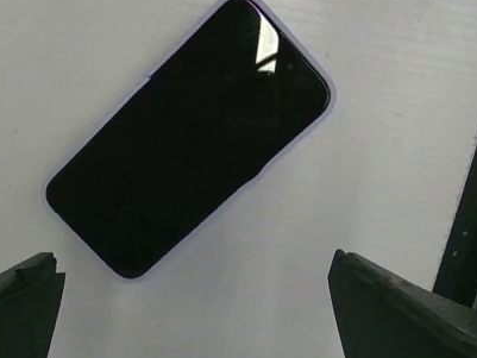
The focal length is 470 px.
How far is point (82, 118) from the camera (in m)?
0.245
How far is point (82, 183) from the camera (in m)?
0.253
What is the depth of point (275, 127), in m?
0.235
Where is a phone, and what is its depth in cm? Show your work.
Position in the image: (239, 89)
Edges: (77, 234), (293, 37)
Apparent span = sqrt((293 - 77)**2 + (234 - 37)**2) = 292 px
True span ~ 15.3 cm
Depth = focal length * true span / apparent span = 470 * 15.3 / 292 = 24.6 cm
